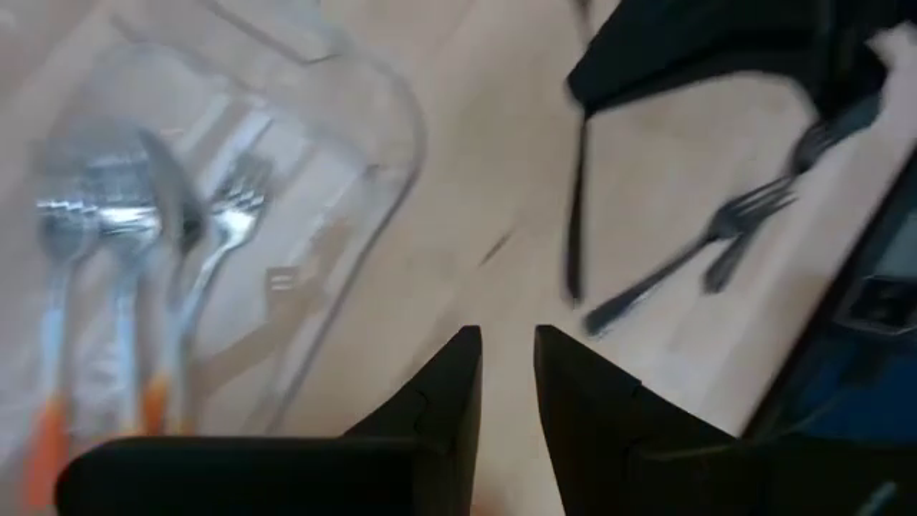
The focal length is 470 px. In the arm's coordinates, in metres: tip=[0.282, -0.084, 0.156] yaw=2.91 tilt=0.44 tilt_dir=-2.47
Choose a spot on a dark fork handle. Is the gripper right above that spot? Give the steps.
Dark fork handle: at (619, 306)
Where the gripper would land: (401, 294)
Offset right in the picture ≈ 0.143 m
Offset up in the picture ≈ -0.010 m
Picture right, in the arm's axes = (cos(yaw), sin(yaw)) = (cos(2.91), sin(2.91)) = (-0.973, 0.230)
Picture up, in the arm's axes = (-sin(yaw), cos(yaw)) = (-0.230, -0.973)
Move = offset right · picture right + offset up · picture up = 0.143 · (-0.973, 0.230) + (-0.010) · (-0.230, -0.973) = (-0.137, 0.043) m
Target = tip + move = (0.282, -0.084) + (-0.137, 0.043) = (0.145, -0.041) m
Length of the move = √((-0.137)² + 0.043²) = 0.144 m
Lined up (within 0.02 m)? 0.144 ≥ 0.02, so no
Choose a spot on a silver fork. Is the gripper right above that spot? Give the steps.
Silver fork: at (239, 198)
Where the gripper would land: (401, 294)
Offset right in the picture ≈ -0.085 m
Offset up in the picture ≈ 0.053 m
Picture right, in the arm's axes = (cos(yaw), sin(yaw)) = (cos(2.91), sin(2.91)) = (-0.973, 0.230)
Picture up, in the arm's axes = (-sin(yaw), cos(yaw)) = (-0.230, -0.973)
Move = offset right · picture right + offset up · picture up = -0.085 · (-0.973, 0.230) + 0.053 · (-0.230, -0.973) = (0.071, -0.071) m
Target = tip + move = (0.282, -0.084) + (0.071, -0.071) = (0.353, -0.155) m
Length of the move = √(0.071² + (-0.071)²) = 0.100 m
Lined up (within 0.02 m)? 0.100 ≥ 0.02, so no
